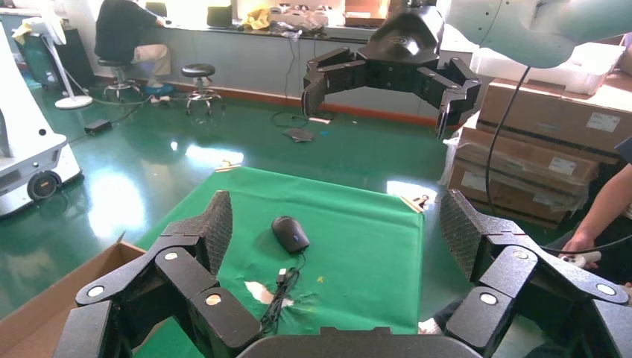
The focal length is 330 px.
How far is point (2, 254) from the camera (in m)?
1.675
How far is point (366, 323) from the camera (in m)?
0.559
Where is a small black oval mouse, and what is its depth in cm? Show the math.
Location: (289, 233)
Edges: (280, 216), (300, 252)
Size in pixels = √((300 - 280)² + (252 - 216)²) = 41 px
True size ≈ 9.3 cm
Distance from the camera = focal length · true size / size in pixels = 330 · 9.3 / 41 = 74.9 cm
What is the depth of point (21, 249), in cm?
171.2
